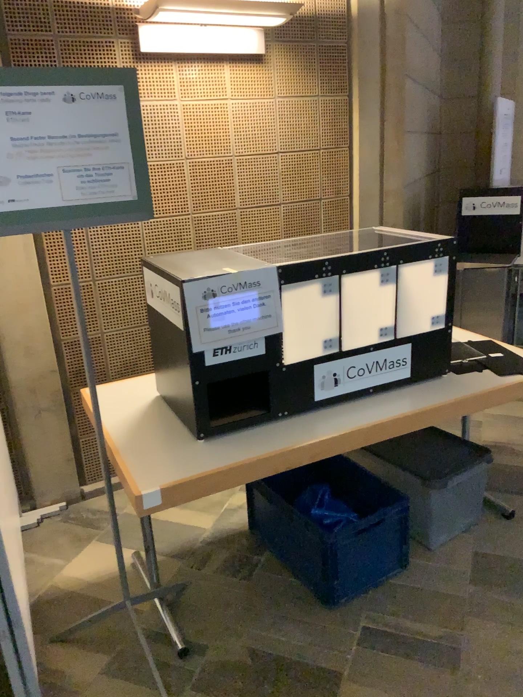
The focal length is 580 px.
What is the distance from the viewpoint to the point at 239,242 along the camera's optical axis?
9.75 ft

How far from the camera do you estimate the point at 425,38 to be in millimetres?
4402

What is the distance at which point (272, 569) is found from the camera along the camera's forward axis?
2.31 m

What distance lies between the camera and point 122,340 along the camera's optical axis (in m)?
2.81

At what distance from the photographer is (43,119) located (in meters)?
1.49

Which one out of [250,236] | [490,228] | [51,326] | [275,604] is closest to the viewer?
[275,604]

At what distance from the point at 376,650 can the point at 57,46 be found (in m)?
2.56

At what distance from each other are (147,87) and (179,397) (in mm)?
1471

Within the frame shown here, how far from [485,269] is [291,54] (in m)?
2.08

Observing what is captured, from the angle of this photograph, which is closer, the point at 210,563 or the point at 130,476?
the point at 130,476

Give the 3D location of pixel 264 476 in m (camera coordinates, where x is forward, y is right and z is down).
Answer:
(1.91, 0.01, 0.45)

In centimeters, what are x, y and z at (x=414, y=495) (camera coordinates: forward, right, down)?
(228, 60, 61)

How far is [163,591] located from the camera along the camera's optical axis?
220 cm

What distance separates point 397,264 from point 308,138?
133cm

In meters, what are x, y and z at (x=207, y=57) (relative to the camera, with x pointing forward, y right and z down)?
(2.64, -0.24, -1.29)

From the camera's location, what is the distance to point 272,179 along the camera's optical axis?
2982 mm

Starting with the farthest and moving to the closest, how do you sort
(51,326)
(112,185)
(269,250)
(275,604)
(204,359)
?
(51,326)
(275,604)
(269,250)
(204,359)
(112,185)

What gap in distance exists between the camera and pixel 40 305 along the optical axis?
2555 millimetres

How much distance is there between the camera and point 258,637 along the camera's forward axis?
77.8 inches

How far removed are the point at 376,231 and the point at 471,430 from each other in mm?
1472

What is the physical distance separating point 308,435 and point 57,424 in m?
1.45

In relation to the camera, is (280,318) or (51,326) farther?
(51,326)

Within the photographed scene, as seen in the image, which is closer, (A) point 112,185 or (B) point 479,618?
(A) point 112,185
